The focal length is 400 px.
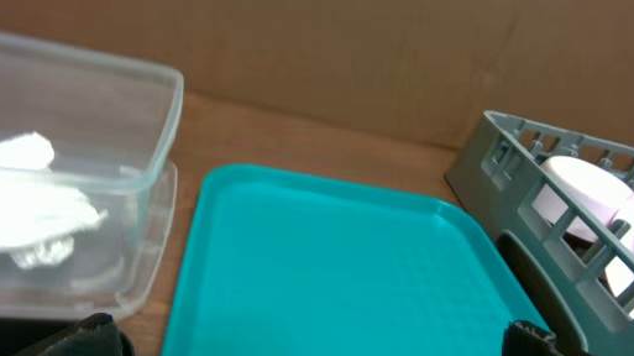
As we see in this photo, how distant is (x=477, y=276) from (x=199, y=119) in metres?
0.38

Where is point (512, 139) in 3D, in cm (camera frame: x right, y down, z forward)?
(22.2, -4.4, 45.9)

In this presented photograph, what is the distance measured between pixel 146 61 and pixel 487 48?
48.3cm

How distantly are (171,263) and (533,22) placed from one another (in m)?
0.57

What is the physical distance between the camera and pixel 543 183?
0.40 meters

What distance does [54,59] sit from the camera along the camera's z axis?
33.4 cm

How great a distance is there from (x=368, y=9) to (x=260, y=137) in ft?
0.74

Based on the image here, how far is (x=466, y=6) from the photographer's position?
0.55m

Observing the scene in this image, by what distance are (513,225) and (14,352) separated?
1.397 feet

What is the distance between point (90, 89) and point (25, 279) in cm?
17.9

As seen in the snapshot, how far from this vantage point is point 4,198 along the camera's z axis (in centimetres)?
26.2

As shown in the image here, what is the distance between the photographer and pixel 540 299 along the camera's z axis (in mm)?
359

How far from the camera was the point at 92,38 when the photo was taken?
540 millimetres

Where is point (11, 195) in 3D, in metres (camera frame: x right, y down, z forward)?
(-0.205, 0.012, 0.265)

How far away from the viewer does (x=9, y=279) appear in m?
0.24

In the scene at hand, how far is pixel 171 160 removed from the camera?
16.67 inches

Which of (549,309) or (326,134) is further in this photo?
(326,134)

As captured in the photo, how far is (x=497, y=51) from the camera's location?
0.59 metres

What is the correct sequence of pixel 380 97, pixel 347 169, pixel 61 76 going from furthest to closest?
1. pixel 380 97
2. pixel 347 169
3. pixel 61 76

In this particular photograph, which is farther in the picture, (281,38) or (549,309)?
(281,38)

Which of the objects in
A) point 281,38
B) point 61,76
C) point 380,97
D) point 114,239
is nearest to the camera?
point 114,239

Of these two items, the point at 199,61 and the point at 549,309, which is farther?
the point at 199,61

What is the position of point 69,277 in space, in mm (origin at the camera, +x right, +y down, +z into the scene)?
(-164, 66, 260)
